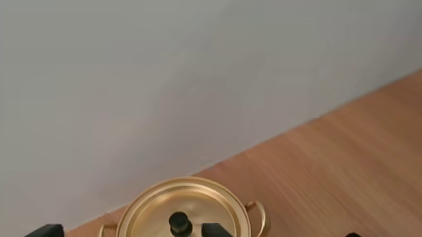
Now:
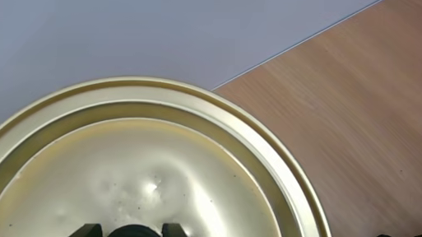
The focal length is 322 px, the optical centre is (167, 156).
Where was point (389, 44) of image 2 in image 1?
[382, 117]
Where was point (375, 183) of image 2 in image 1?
[357, 205]
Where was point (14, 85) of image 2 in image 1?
[136, 136]
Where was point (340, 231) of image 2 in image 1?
[326, 233]
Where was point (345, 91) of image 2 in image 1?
[342, 148]
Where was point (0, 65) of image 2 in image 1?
[132, 126]
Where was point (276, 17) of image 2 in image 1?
[283, 103]
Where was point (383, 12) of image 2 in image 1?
[380, 97]
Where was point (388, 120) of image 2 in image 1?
[373, 166]
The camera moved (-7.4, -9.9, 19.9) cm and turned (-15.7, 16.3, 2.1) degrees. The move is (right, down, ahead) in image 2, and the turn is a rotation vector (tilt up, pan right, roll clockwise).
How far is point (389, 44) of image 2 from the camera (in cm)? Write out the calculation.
Match in image 1: (382, 117)
Lens distortion: small
Corrected for the turn = (382, 117) rotated by (15.7, -16.3, -2.1) degrees = (275, 27)
Parallax in x = 275 - 389 = -114 px
Pixels from centre = 275 - 167 = 108 px
Depth = (focal length × move right - pixels from centre × move ahead) / parallax = (322 × (-7.4) - 108 × 19.9) / (-114) = (-2382.8 - 2149.2) / (-114) = -4532 / (-114) = 39.8 cm
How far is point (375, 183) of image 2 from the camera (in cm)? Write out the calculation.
Match in image 1: (357, 205)
Lens distortion: small
Corrected for the turn = (357, 205) rotated by (15.7, -16.3, -2.1) degrees = (248, 110)
Parallax in x = 248 - 375 = -127 px
Pixels from centre = 248 - 167 = 81 px
Depth = (focal length × move right - pixels from centre × move ahead) / parallax = (322 × (-7.4) - 81 × 19.9) / (-127) = (-2382.8 - 1611.9) / (-127) = -3994.7 / (-127) = 31.5 cm
